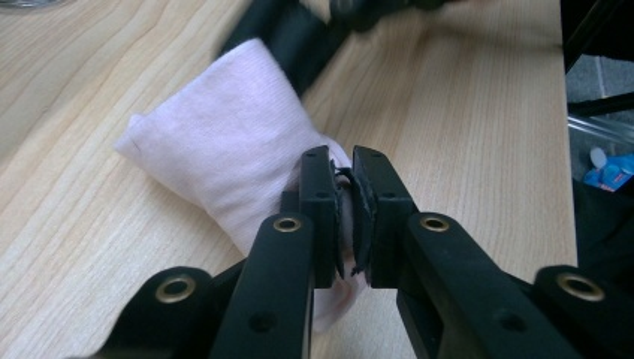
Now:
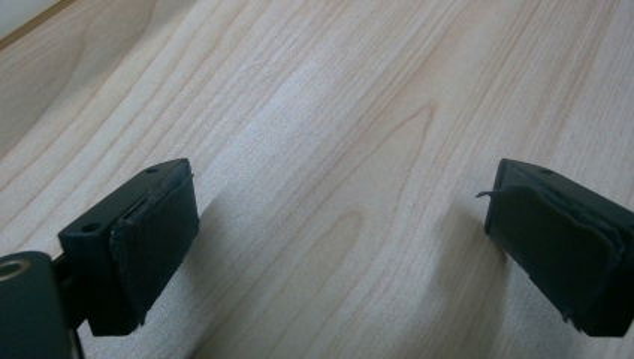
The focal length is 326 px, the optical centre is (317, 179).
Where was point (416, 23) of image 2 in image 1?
out of view
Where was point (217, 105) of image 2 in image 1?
out of view
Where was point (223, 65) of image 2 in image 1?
out of view
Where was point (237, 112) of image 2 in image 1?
out of view
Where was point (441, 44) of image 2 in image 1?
out of view
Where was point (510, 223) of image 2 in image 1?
on the gripper
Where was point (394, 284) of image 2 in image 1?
out of view
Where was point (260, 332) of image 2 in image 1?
out of view
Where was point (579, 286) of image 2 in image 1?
on the gripper
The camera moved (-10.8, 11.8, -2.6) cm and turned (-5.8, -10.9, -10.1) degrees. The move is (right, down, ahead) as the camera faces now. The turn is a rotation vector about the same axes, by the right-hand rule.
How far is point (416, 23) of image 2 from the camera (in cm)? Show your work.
Same point in image 1: out of view, so can't triangulate
Estimated depth ≈ 13.2 cm
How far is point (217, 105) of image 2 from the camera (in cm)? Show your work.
Same point in image 1: out of view, so can't triangulate
Estimated depth ≈ 11.6 cm
